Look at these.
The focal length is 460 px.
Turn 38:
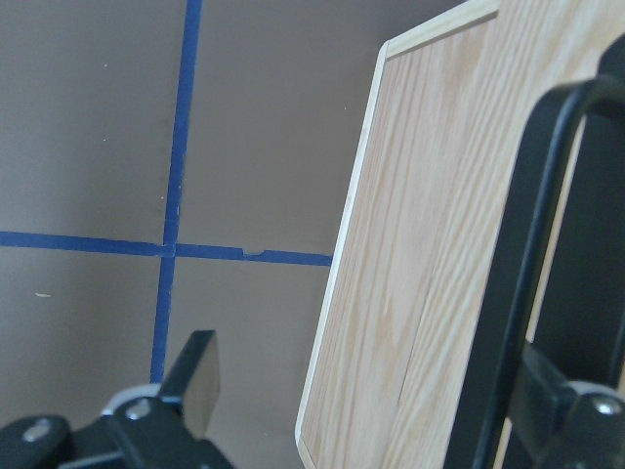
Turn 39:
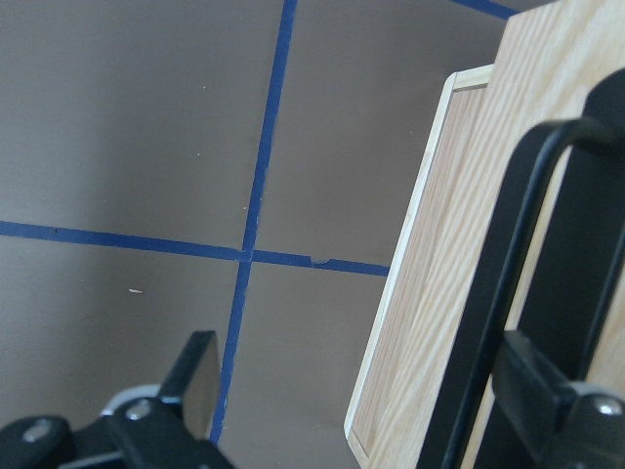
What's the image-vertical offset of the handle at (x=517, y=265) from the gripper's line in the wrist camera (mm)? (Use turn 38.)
Up 37 mm.
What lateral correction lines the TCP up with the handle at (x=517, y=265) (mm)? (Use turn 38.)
Right 42 mm.
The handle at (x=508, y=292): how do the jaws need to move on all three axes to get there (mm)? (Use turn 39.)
Right 43 mm, up 27 mm, back 22 mm.
